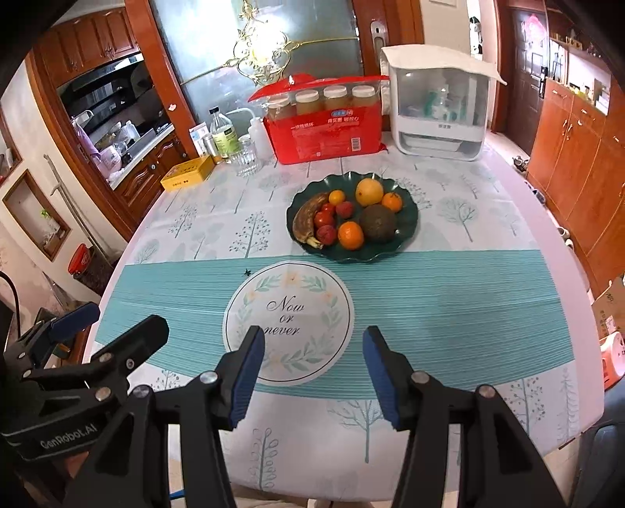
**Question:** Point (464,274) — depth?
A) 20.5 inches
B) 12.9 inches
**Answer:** B

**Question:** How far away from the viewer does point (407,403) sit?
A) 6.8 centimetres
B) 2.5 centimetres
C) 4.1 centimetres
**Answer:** A

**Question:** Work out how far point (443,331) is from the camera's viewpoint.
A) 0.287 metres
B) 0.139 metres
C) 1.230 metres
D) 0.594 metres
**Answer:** A

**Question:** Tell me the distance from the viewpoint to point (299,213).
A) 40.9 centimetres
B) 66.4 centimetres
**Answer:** A

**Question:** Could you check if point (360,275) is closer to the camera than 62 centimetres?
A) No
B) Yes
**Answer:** B

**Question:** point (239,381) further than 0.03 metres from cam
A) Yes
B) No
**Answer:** A

